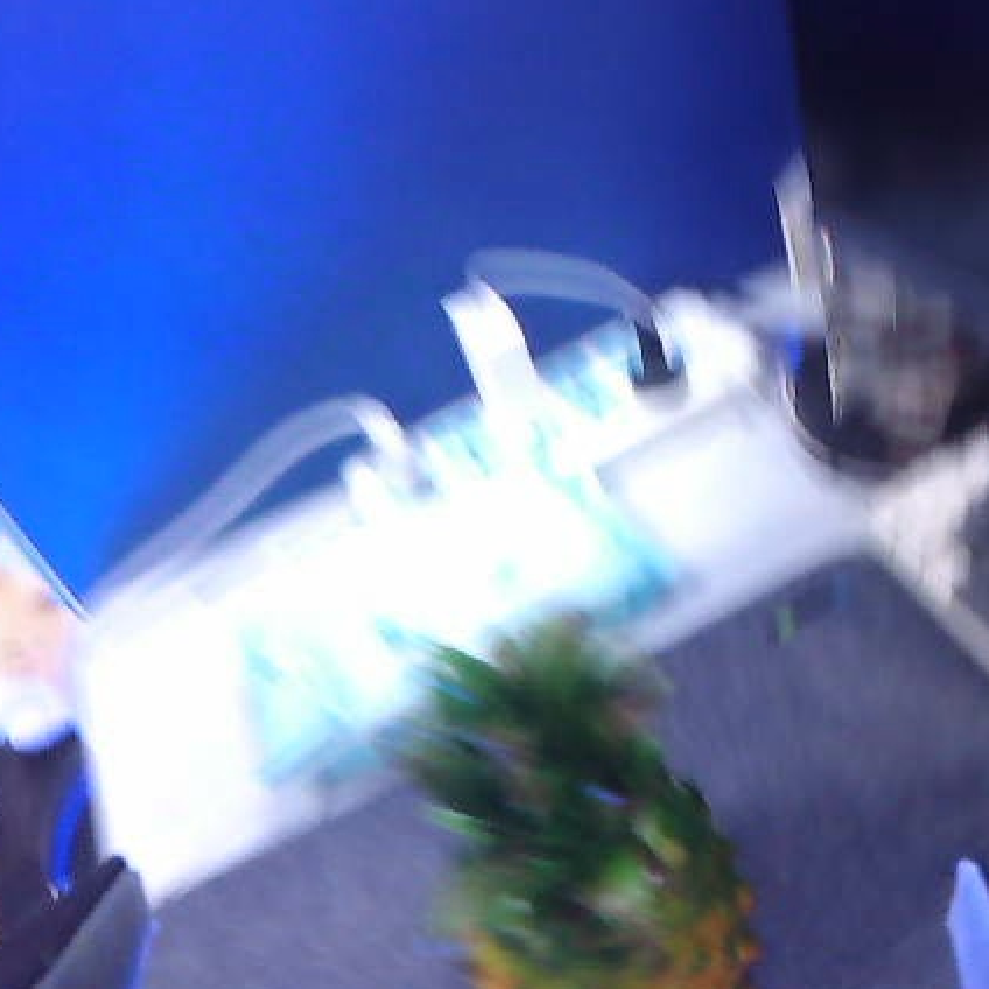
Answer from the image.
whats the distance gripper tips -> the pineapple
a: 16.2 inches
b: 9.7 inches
b
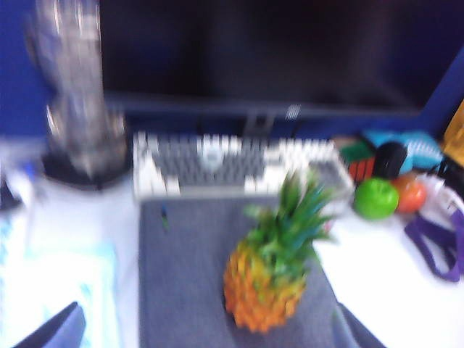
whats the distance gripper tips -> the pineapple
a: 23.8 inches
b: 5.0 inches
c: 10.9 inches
c
